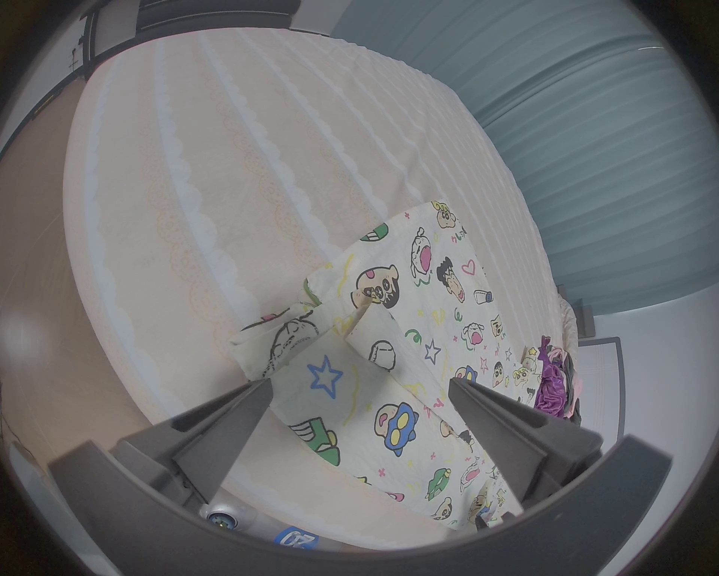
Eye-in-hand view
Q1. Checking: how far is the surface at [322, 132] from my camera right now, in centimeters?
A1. approximately 17.7 cm

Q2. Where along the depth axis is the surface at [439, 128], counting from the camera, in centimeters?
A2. approximately 36.6 cm

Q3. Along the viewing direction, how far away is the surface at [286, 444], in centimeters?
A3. approximately 10.2 cm

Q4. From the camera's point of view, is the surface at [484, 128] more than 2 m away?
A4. no

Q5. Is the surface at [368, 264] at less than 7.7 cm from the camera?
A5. no

